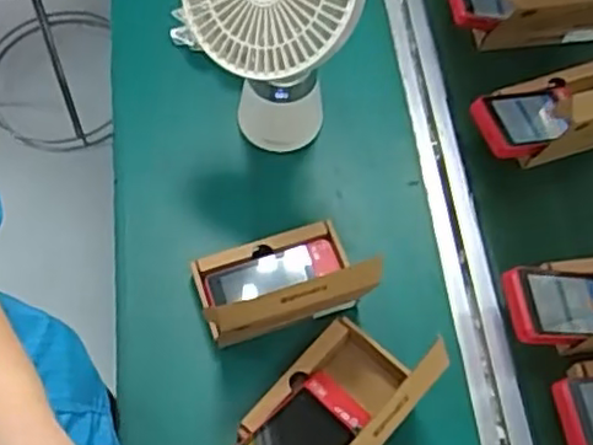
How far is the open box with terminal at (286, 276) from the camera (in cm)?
64.1
